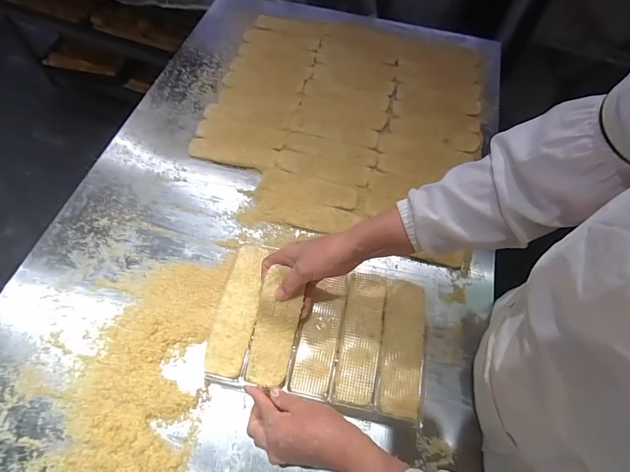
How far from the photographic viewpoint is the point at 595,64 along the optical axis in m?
1.110

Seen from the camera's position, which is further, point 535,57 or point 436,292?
point 535,57

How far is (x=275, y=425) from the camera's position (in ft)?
1.294

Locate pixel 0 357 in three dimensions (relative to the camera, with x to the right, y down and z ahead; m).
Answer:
(-0.477, 0.184, 0.531)

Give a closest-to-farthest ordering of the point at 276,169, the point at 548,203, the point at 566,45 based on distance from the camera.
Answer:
1. the point at 548,203
2. the point at 276,169
3. the point at 566,45

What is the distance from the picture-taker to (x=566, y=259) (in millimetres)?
238

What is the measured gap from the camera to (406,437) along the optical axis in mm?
496

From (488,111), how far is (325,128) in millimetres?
375

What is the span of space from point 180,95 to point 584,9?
4.982ft

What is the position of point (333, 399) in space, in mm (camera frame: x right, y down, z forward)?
(25, 216, 465)

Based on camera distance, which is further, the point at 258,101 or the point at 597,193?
the point at 258,101

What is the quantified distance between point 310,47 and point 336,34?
85mm

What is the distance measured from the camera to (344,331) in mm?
505

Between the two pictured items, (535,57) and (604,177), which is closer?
(604,177)

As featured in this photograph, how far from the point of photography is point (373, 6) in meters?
1.221

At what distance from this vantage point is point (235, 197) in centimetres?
68.9

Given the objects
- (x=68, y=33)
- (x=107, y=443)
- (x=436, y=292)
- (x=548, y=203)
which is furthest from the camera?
(x=68, y=33)

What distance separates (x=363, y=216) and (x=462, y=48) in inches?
22.64

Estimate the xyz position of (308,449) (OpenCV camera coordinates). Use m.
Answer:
(-0.007, 0.231, 0.378)

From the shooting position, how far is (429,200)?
1.310ft

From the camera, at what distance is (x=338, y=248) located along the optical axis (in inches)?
17.12

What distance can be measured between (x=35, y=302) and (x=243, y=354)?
37.2 centimetres

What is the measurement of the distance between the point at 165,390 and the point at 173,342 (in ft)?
0.224
